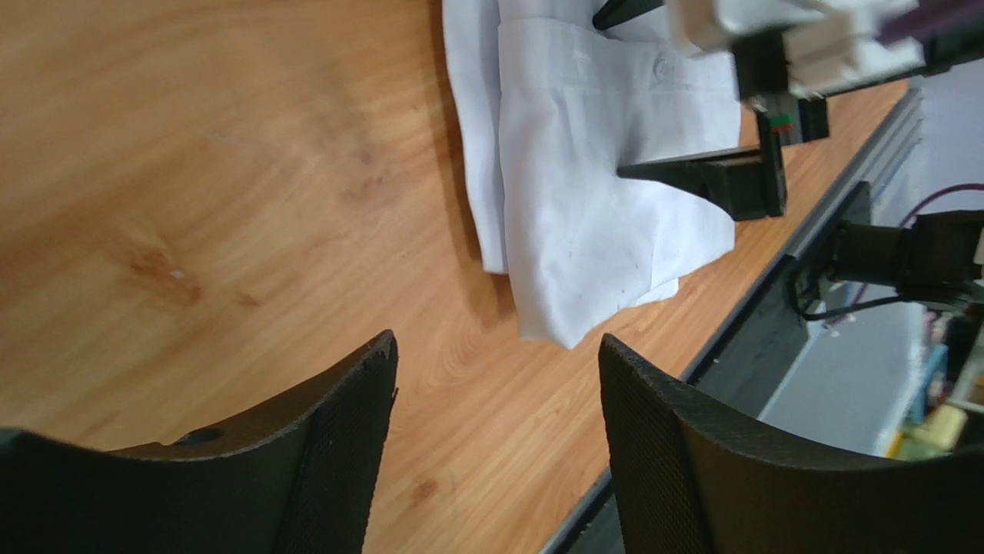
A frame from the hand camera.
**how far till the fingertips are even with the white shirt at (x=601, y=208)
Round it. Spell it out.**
thirteen centimetres

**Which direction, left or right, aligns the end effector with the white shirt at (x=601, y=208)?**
right

